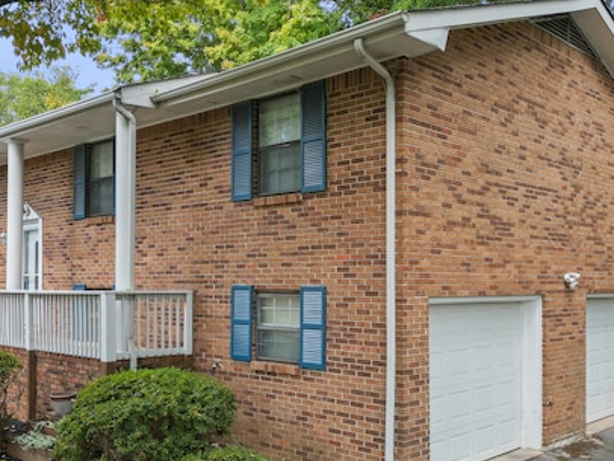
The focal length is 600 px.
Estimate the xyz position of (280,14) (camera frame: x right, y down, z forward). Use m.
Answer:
(-0.78, -6.40, 18.08)

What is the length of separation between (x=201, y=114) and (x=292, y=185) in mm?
2046

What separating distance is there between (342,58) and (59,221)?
698 cm

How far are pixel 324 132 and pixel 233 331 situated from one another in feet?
9.48

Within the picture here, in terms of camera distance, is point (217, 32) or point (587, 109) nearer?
point (587, 109)

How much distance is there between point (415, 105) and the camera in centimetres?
672

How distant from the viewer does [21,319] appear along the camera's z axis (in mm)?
9479

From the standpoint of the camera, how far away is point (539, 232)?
28.0 ft

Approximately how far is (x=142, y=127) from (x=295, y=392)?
16.4 feet

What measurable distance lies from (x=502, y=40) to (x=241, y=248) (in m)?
4.50

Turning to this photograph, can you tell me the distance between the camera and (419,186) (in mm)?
6710

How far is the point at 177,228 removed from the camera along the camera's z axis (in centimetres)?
900

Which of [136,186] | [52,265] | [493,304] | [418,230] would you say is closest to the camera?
[418,230]

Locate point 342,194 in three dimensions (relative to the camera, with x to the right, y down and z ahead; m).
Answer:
(0.42, -0.42, 7.05)

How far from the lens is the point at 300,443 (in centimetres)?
714

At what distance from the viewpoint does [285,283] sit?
24.7 ft

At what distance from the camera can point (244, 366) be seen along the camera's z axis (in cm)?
788

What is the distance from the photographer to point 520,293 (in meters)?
8.15

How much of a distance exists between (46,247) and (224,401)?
22.3 feet

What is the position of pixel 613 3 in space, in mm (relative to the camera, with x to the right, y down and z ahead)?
(9111, -6734, 18015)

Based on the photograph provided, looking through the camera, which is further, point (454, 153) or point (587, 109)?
point (587, 109)

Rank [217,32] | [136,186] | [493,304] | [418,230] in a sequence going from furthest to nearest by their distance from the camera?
[217,32]
[136,186]
[493,304]
[418,230]

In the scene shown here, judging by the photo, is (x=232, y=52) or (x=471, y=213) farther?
(x=232, y=52)
